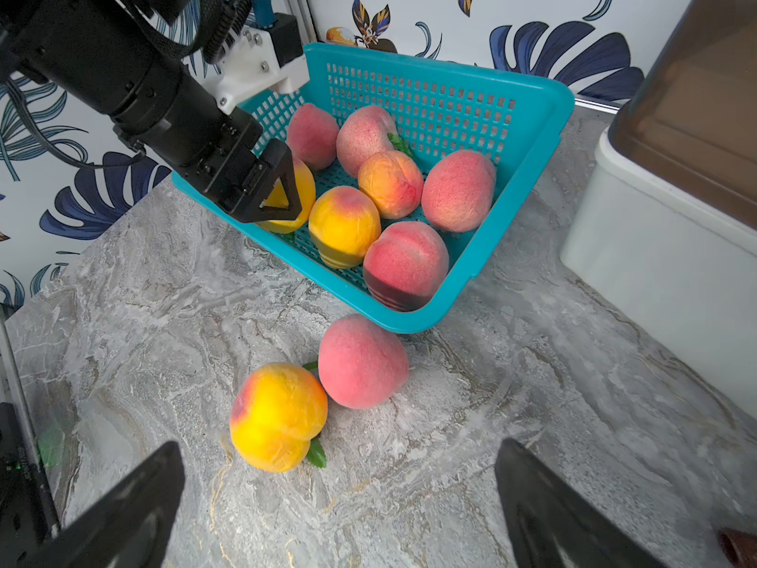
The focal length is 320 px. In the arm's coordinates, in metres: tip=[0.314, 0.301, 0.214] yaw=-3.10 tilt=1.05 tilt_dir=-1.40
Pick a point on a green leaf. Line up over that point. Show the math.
Green leaf: pixel (317, 458)
Where the gripper would land: (399, 483)
Offset right in the picture ≈ -0.070 m
Offset up in the picture ≈ 0.018 m
Picture right, in the arm's axes = (cos(yaw), sin(yaw)) = (cos(-3.10), sin(-3.10)) = (-0.999, -0.042)
Picture up, in the arm's axes = (-sin(yaw), cos(yaw)) = (0.042, -0.999)
Move = offset right · picture right + offset up · picture up = -0.070 · (-0.999, -0.042) + 0.018 · (0.042, -0.999) = (0.071, -0.015) m
Goal = tip + move = (0.314, 0.301) + (0.071, -0.015) = (0.385, 0.286) m
Length of the move = √(0.071² + (-0.015)²) = 0.073 m
Lined up before moving (within 0.02 m)? 0.073 ≥ 0.02, so no
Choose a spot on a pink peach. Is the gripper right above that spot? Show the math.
Pink peach: pixel (367, 127)
Where the gripper would land: (399, 483)
Offset right in the picture ≈ 0.001 m
Offset up in the picture ≈ 0.328 m
Picture right, in the arm's axes = (cos(yaw), sin(yaw)) = (cos(-3.10), sin(-3.10)) = (-0.999, -0.042)
Picture up, in the arm's axes = (-sin(yaw), cos(yaw)) = (0.042, -0.999)
Move = offset right · picture right + offset up · picture up = 0.001 · (-0.999, -0.042) + 0.328 · (0.042, -0.999) = (0.013, -0.328) m
Goal = tip + move = (0.314, 0.301) + (0.013, -0.328) = (0.327, -0.027) m
Length of the move = √(0.013² + (-0.328)²) = 0.328 m
Lined up (within 0.02 m)? 0.328 ≥ 0.02, so no
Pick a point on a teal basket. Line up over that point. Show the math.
Teal basket: pixel (497, 113)
Where the gripper would land: (399, 483)
Offset right in the picture ≈ 0.132 m
Offset up in the picture ≈ 0.296 m
Picture right, in the arm's axes = (cos(yaw), sin(yaw)) = (cos(-3.10), sin(-3.10)) = (-0.999, -0.042)
Picture up, in the arm's axes = (-sin(yaw), cos(yaw)) = (0.042, -0.999)
Move = offset right · picture right + offset up · picture up = 0.132 · (-0.999, -0.042) + 0.296 · (0.042, -0.999) = (-0.119, -0.301) m
Goal = tip + move = (0.314, 0.301) + (-0.119, -0.301) = (0.195, 0.000) m
Length of the move = √((-0.119)² + (-0.301)²) = 0.324 m
Lined up before moving (within 0.02 m)? 0.324 ≥ 0.02, so no
